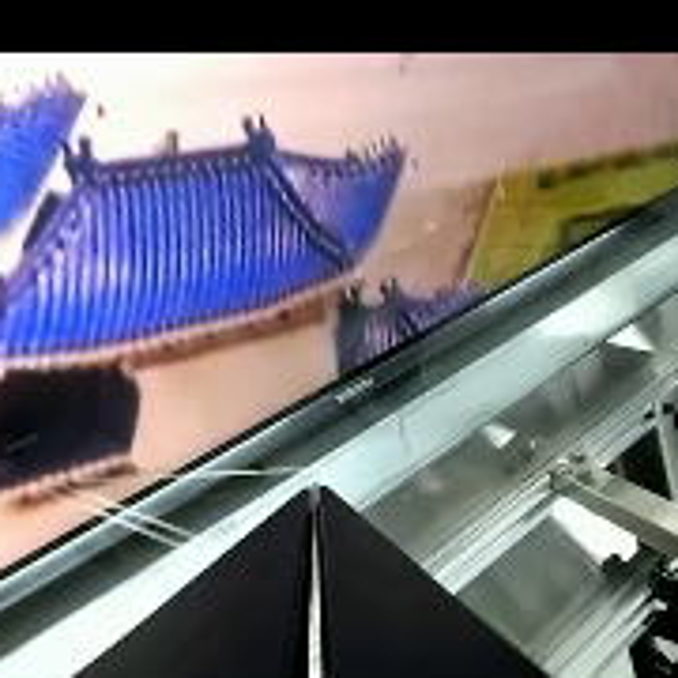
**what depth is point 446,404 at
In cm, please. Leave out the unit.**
54.9

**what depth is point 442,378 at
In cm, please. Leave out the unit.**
55.2

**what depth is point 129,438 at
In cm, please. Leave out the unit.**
43.2

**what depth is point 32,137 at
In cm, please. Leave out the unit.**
38.7

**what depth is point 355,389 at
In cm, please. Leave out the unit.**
52.6

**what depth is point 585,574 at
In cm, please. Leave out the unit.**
64.4

